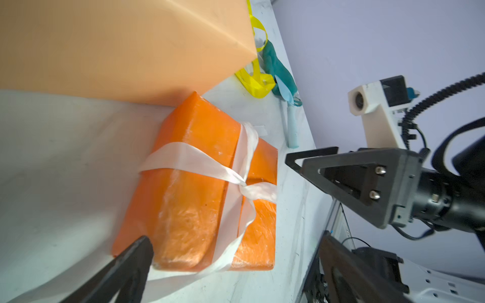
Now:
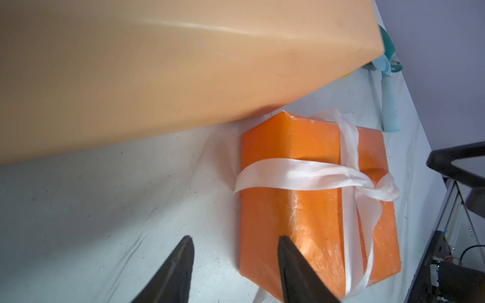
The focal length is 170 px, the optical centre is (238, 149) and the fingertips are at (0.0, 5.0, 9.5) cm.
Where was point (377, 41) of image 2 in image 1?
[249, 44]
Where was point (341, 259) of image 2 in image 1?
[216, 227]
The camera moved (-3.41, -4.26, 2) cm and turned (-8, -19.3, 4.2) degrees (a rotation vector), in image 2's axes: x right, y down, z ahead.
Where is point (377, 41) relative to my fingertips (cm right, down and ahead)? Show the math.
Same point in image 1: (249, 44)
Lens distortion: small
With the camera's turn undone = (249, 44) rotated by (8, 19.3, -4.2) degrees = (304, -6)
Parallax in x = 304 - 377 = -73 px
Pixels from centre = 304 - 238 = 66 px
Depth = (focal length · move right - pixels from centre · move ahead) / parallax = (170 · (-3.41) - 66 · 2) / (-73) = (-579.7 - 132) / (-73) = -711.7 / (-73) = 9.7 cm
Right of the camera ≈ 8.0 cm
Down from the camera ≈ -5.8 cm
From the fingertips = (right, down, depth) - fingertips = (8.0, -5.8, 9.7) - (0.0, 5.0, 9.5) = (8.0, -10.8, 0.2) cm
Is that point where the fingertips would close? no
